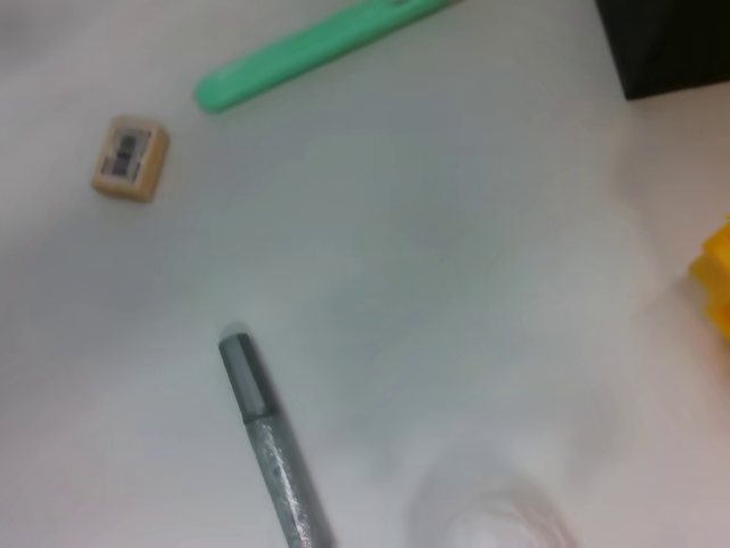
Query: Estimate depth: the point at [534, 258].
Result: 267 mm
Query: Let me know the depth of the point at [37, 497].
Result: 263 mm
Query: How far back from the lens is the point at [666, 304]?
Result: 257 mm
Query: What depth would a depth sensor at the camera report for the point at [570, 264]?
Result: 265 mm
Query: depth of the point at [137, 477]
Result: 261 mm
